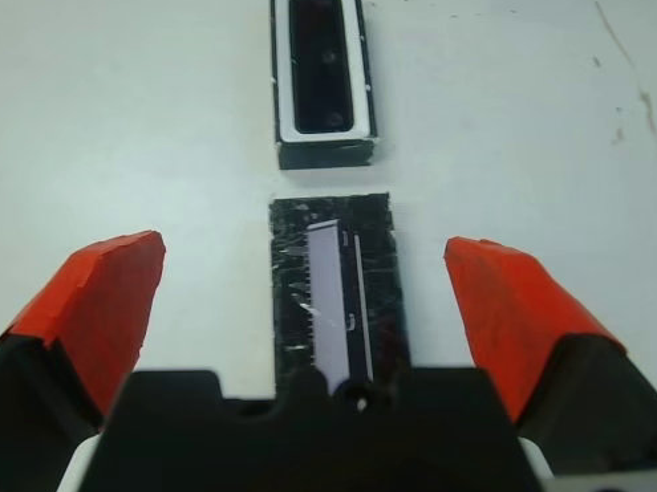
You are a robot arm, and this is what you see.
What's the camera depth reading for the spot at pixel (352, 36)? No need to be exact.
9 in
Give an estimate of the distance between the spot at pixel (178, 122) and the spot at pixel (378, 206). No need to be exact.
5 in
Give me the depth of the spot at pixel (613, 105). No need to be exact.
9 in
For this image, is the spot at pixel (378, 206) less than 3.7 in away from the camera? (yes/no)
no
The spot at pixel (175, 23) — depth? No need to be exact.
9 in
